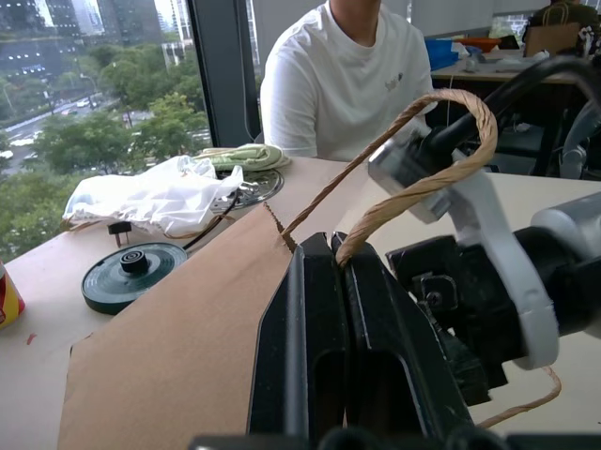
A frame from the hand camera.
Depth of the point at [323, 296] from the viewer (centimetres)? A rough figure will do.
about 7 centimetres
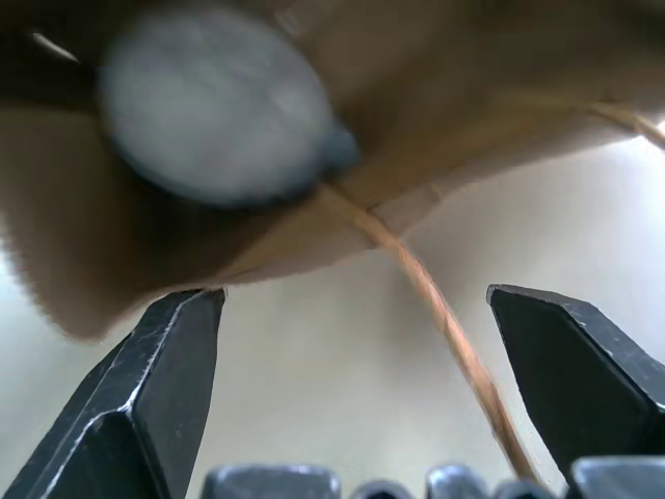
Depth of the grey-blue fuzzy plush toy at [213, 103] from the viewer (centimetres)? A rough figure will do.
about 11 centimetres
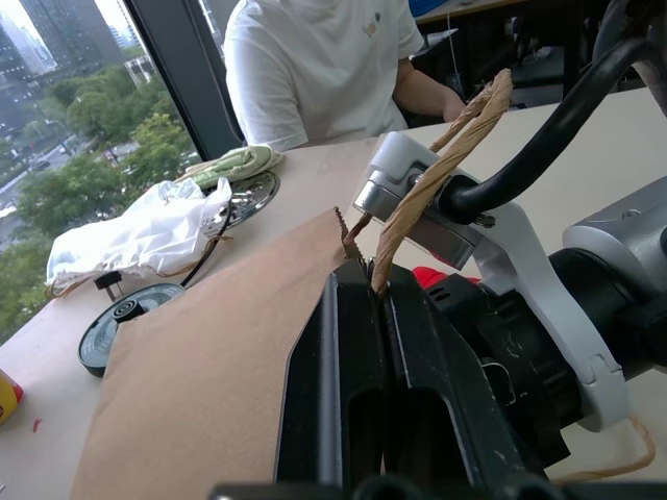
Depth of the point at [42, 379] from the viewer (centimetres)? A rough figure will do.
about 42 centimetres
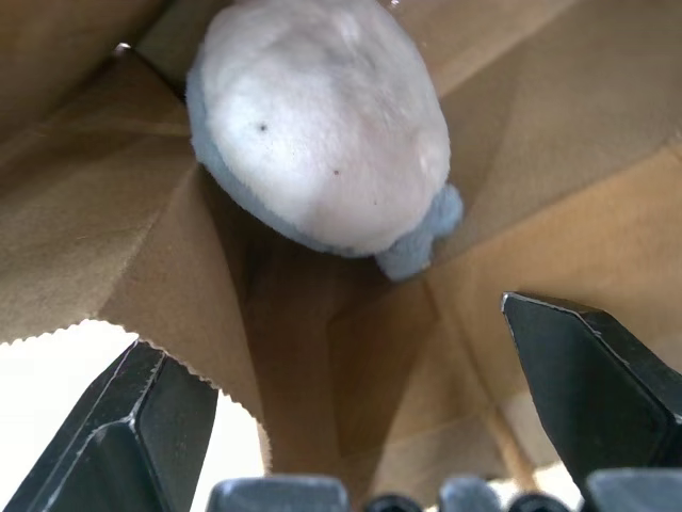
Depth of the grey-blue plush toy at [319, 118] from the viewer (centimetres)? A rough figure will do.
about 9 centimetres
